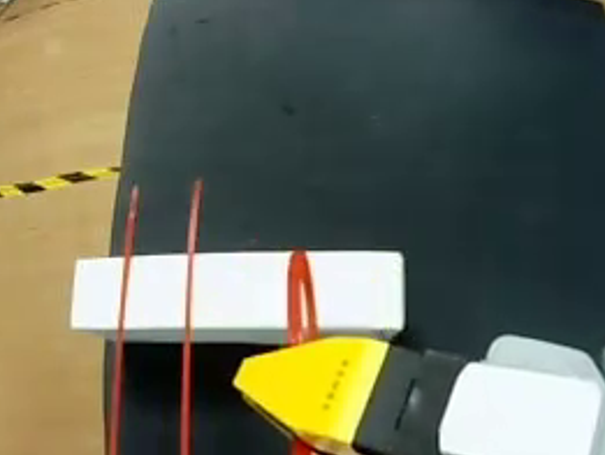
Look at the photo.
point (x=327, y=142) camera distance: 55 centimetres
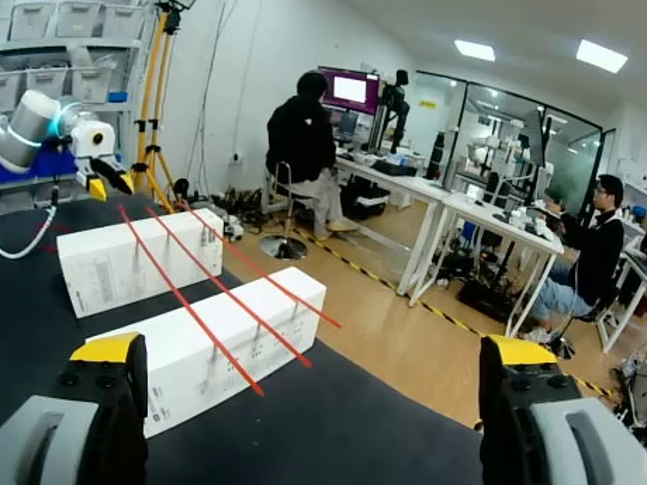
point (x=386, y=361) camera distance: 142 centimetres
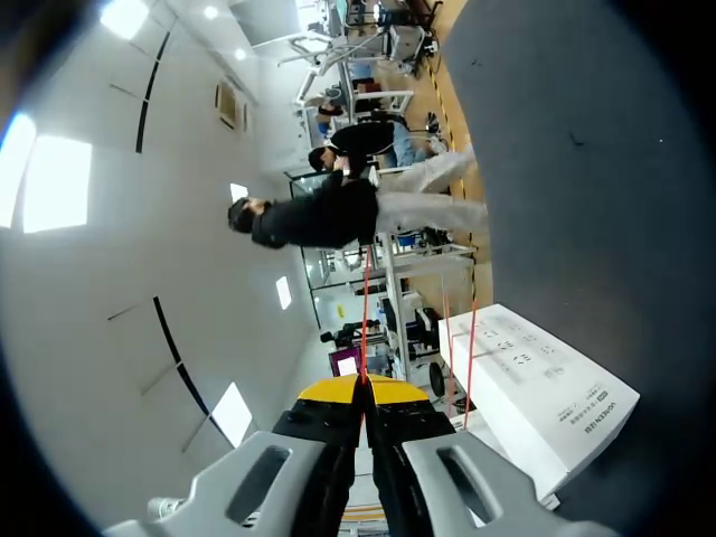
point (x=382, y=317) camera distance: 201 centimetres
